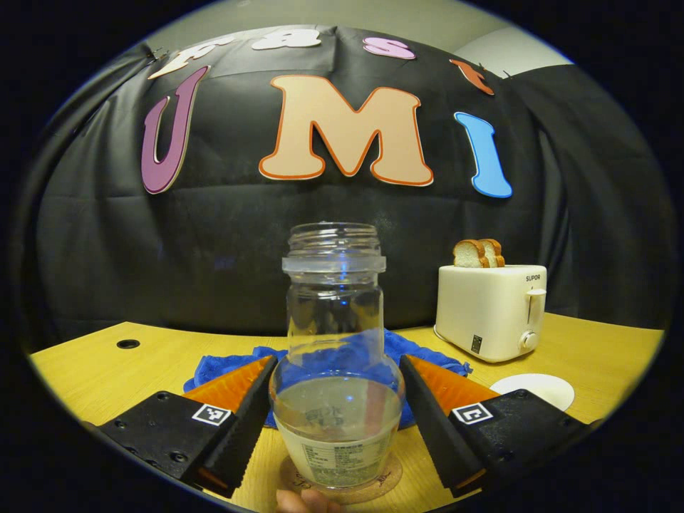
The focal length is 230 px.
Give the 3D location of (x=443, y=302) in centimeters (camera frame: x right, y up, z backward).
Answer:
(22.3, -11.4, -45.5)

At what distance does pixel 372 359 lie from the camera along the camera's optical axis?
0.096 metres

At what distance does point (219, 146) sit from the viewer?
412 mm

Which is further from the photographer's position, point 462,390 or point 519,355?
point 519,355

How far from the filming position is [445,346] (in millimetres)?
401

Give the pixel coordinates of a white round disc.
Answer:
(539, 388)

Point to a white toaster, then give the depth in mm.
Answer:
[491, 310], 302 mm

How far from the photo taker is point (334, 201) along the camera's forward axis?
476 mm

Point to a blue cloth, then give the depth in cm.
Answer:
(219, 367), 31.4 cm

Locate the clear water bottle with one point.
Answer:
(335,342)

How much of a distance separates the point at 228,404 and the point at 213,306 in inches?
18.47

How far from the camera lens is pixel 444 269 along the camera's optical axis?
452 mm

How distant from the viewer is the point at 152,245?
1.373ft

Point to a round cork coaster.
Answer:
(384, 482)

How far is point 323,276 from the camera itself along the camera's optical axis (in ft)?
0.293

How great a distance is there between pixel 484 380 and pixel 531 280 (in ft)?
0.632

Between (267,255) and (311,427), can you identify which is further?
(267,255)

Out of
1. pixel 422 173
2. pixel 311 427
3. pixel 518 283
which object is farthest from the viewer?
pixel 422 173

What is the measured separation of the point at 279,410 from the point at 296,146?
1.681ft

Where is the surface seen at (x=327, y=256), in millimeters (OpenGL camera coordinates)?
(-6, 0, -90)

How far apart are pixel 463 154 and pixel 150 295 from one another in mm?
961

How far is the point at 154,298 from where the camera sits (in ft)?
1.417
